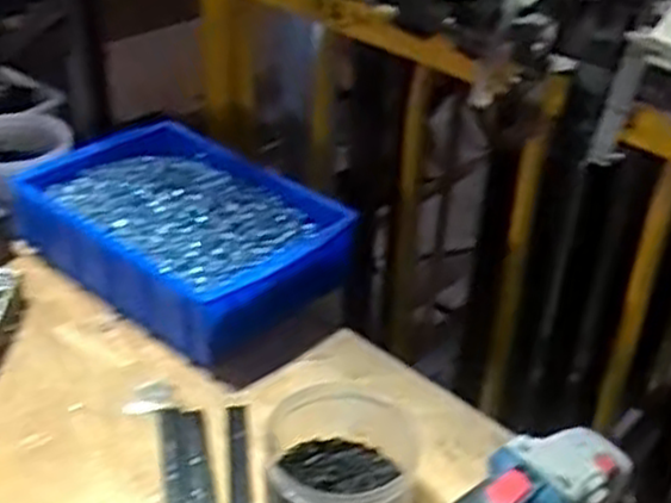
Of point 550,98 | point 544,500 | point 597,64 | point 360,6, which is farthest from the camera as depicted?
point 360,6

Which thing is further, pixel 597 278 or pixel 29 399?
pixel 597 278

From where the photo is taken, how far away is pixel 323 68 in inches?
42.77

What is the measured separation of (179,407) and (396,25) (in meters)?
0.430

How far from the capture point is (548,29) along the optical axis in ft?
2.572

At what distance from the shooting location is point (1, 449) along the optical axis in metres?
0.759

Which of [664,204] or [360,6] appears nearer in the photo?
[664,204]

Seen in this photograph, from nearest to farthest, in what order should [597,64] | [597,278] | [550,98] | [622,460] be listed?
1. [622,460]
2. [597,64]
3. [550,98]
4. [597,278]

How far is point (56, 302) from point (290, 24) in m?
0.421

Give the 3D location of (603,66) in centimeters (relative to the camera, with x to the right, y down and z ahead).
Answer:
(21.4, -14.8, 72.1)

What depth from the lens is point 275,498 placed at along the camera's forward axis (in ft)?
2.282

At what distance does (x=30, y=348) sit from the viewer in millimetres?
862

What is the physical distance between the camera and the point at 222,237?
925 mm

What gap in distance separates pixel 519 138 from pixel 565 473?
0.393m

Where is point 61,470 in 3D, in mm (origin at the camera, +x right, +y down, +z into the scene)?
(-218, 174, 735)

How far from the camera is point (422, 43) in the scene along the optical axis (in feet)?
2.999

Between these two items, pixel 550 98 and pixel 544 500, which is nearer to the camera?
pixel 544 500

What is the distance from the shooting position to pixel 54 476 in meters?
0.730

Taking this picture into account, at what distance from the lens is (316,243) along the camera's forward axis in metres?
0.871

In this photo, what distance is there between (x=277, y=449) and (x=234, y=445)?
0.197 feet

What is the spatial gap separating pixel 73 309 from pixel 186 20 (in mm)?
683

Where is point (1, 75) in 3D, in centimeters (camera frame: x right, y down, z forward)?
(-42.8, -22.5, 118.8)

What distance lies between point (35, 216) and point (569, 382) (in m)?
0.684
